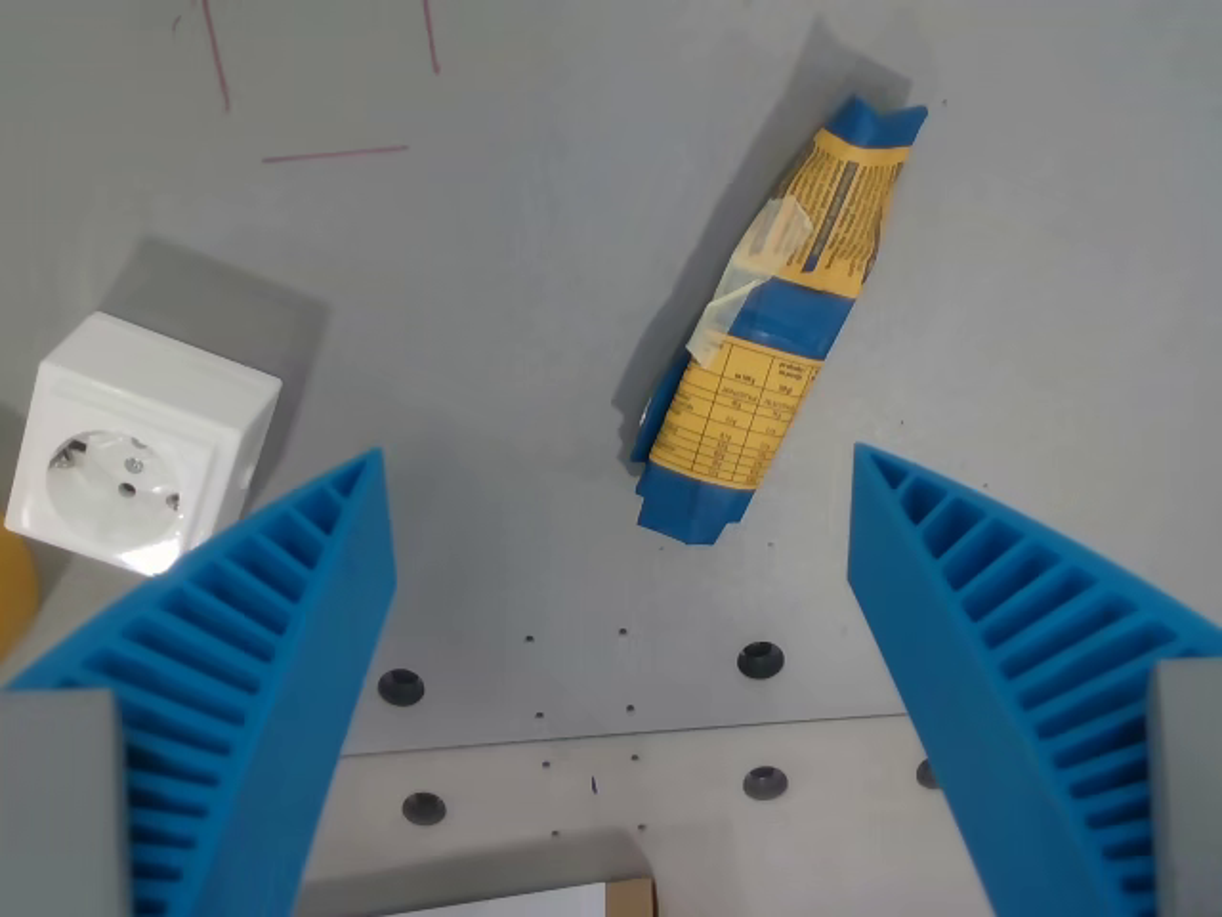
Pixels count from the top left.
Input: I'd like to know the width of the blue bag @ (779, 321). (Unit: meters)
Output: 0.041 meters
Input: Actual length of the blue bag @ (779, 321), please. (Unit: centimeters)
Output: 14.7 centimeters
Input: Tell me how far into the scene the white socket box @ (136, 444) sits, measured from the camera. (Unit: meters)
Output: 0.366 meters
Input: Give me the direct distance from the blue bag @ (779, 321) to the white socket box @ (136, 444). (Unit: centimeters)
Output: 20.5 centimeters
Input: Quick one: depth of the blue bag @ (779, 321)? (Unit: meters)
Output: 0.362 meters
